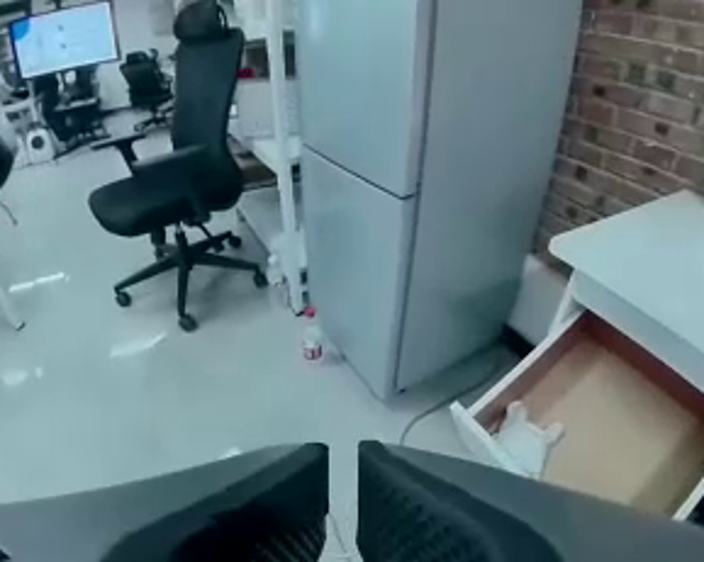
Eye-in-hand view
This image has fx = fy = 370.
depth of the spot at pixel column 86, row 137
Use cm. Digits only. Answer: 424.3
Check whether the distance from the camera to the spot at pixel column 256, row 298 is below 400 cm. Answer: yep
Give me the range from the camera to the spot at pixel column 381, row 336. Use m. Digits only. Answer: 1.064
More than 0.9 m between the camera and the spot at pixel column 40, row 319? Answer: yep
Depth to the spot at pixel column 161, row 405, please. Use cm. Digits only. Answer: 116.8
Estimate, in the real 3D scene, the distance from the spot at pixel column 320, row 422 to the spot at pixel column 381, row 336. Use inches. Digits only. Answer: 14.1
